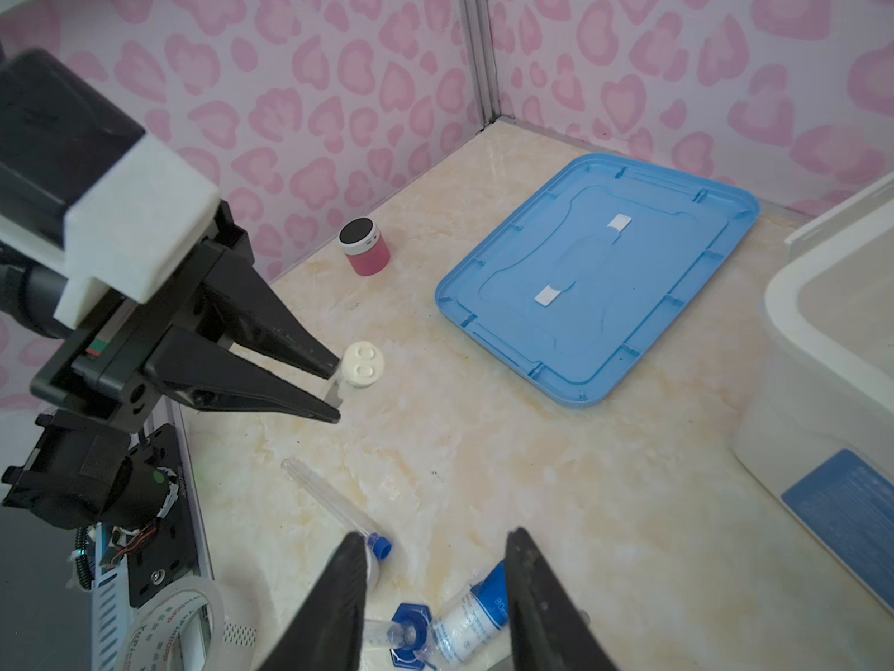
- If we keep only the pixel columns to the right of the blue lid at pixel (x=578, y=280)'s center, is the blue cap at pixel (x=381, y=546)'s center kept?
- no
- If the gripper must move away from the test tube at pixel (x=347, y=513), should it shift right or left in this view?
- right
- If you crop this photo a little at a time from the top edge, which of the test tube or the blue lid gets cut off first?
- the blue lid
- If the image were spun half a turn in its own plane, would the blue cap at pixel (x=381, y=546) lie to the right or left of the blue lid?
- right
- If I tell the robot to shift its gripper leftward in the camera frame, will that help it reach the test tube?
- yes
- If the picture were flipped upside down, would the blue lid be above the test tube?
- no
